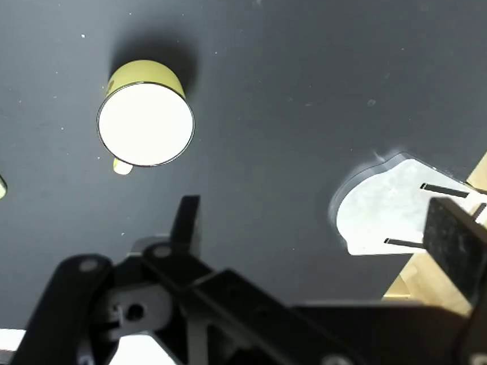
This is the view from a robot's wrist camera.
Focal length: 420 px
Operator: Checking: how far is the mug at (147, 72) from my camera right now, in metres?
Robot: 0.424 metres
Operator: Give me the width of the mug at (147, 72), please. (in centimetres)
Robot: 9.2 centimetres
